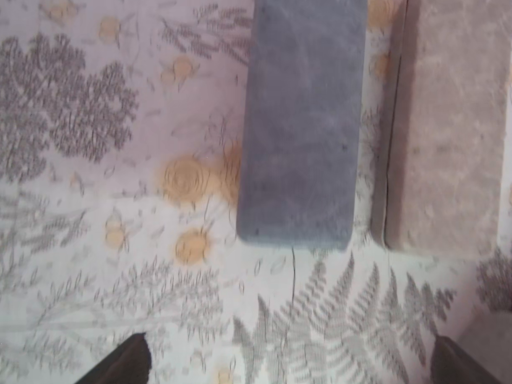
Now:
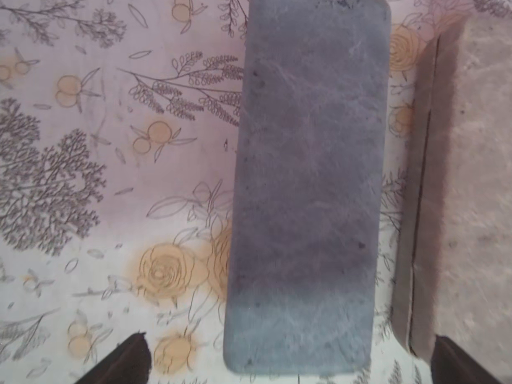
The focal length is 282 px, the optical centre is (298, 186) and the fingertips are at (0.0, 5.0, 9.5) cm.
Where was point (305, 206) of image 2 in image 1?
[301, 114]
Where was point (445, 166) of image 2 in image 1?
[410, 91]
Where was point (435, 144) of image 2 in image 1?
[404, 77]
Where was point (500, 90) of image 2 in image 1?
[453, 34]
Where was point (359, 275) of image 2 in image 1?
[342, 170]
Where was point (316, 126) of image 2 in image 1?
[310, 53]
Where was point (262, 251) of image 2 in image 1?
[267, 146]
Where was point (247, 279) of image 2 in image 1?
[255, 167]
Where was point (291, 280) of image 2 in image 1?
[290, 170]
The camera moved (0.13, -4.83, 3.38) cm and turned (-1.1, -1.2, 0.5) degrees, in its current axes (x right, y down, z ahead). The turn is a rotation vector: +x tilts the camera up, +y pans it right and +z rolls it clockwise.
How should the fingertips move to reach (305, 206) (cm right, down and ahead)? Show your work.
In image 1: (301, 114)
Lens distortion: small
Without the rotation = (301, 114) rotated by (1.1, 1.2, -0.5) degrees = (306, 108)
Shift in y = 108 − 206 = -98 px
Pixels from centre = 108 − 186 = -78 px
Depth = (focal length × move down − pixels from centre × move ahead) ÷ shift = (282 × (-4.83) − (-78) × 3.38) ÷ (-98) = (-1362.06 − (-263.64)) ÷ (-98) = -1098.42 ÷ (-98) = 11.2 cm
Right of the camera = (x − centre x) × depth ÷ focal length = (305 − 298) × 11.2 ÷ 282 = 0.3 cm
Down from the camera = (y − centre y) × depth ÷ focal length = (206 − 186) × 11.2 ÷ 282 = 0.8 cm
Offset = (right, down, depth) − fingertips = (0.3, 0.8, 11.2) − (0.0, 5.0, 9.5) = (0.3, -4.2, 1.7) cm
Between the fingers? no
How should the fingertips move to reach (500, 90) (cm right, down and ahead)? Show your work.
In image 1: (453, 34)
Lens distortion: small, but non-square pixels can throw off triangulation
Depth ≈ 13.5 cm
Right of the camera ≈ 9.7 cm
Down from the camera ≈ -4.3 cm
Offset = (right, down, depth) − fingertips = (9.7, -4.3, 13.5) − (0.0, 5.0, 9.5) = (9.7, -9.3, 4.0) cm
Between the fingers? no
